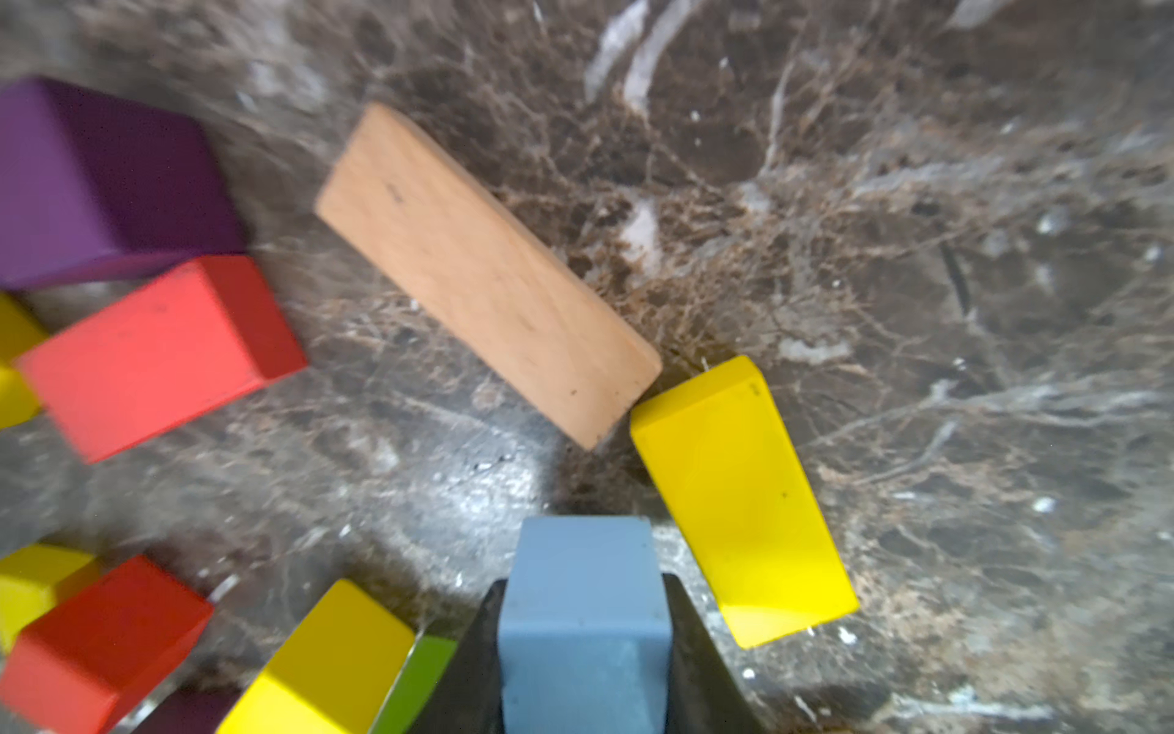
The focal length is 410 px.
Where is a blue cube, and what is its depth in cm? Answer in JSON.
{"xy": [584, 630], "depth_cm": 7.2}
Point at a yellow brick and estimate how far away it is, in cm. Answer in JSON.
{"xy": [711, 439], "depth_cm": 8.8}
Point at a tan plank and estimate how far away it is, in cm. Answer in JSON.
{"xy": [405, 205], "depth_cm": 8.3}
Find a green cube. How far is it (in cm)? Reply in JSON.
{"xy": [434, 651], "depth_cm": 12.6}
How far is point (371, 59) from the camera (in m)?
0.09
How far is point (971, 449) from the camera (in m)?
0.10
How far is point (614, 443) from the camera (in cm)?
10.7
